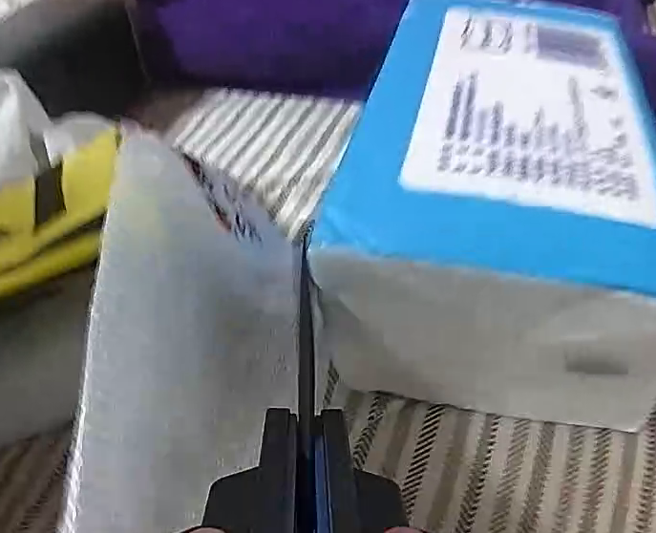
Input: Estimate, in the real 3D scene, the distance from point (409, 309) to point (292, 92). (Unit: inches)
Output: 7.2 in
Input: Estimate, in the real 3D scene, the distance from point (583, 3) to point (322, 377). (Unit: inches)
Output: 11.7 in
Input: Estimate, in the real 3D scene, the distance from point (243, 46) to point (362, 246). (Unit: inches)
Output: 7.4 in
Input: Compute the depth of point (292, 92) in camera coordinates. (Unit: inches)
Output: 11.1 in
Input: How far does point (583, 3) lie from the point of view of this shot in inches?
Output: 12.5 in
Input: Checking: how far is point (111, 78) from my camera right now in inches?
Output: 10.5 in
